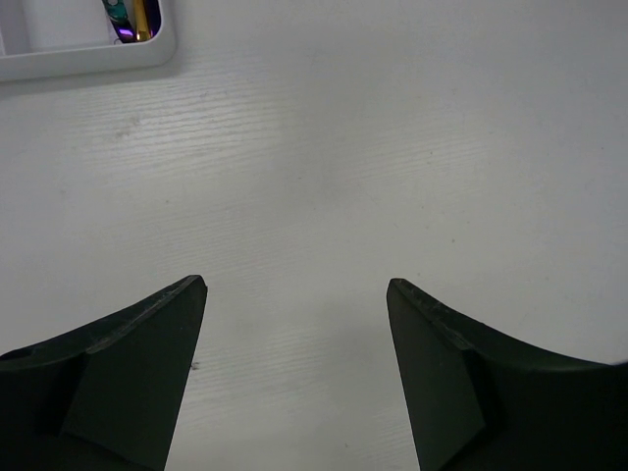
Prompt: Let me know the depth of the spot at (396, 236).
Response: 309 millimeters

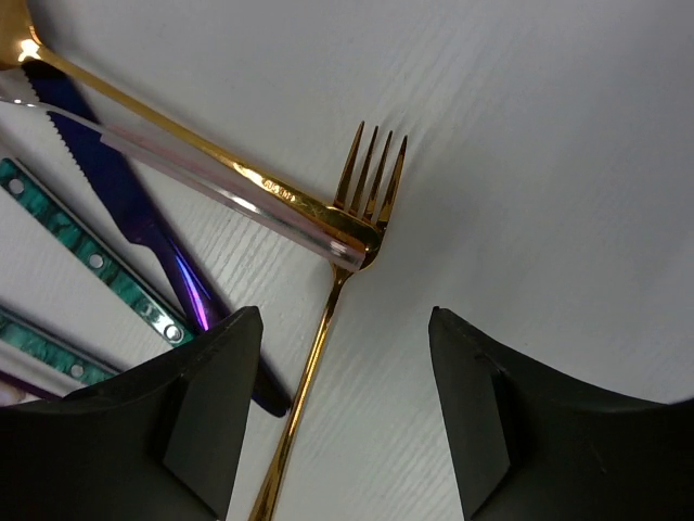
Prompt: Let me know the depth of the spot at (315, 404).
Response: 193 millimeters

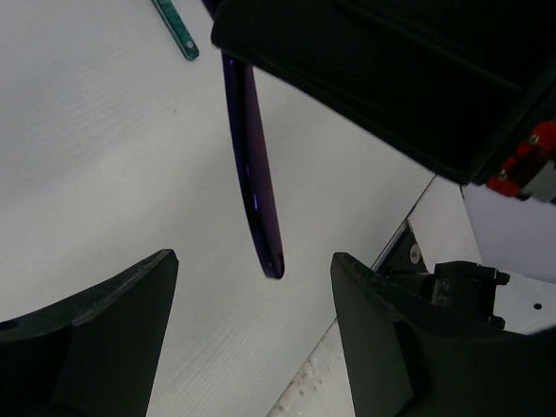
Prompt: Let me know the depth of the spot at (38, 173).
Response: 235 millimeters

